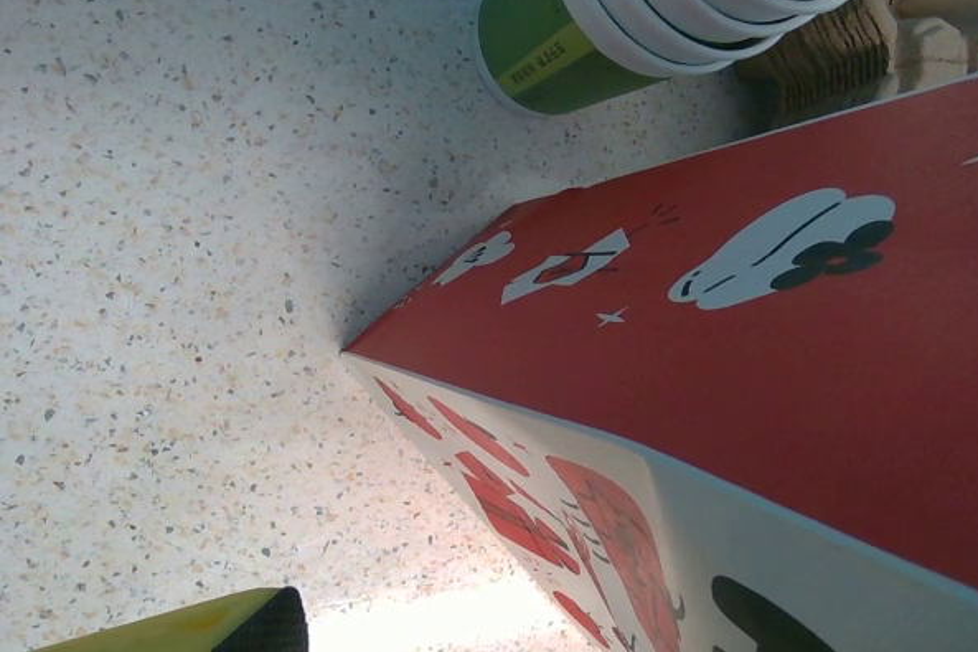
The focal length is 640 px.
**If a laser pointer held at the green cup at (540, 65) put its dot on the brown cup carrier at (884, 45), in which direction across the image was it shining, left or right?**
right

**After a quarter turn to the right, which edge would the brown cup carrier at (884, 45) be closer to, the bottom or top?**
bottom

